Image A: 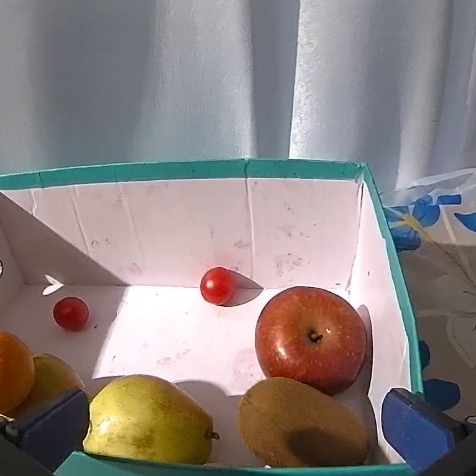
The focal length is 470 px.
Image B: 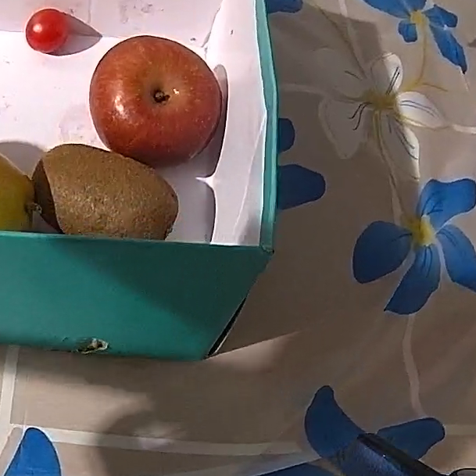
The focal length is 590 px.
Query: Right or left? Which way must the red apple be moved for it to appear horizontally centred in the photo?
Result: Right.
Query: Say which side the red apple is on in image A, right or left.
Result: Right.
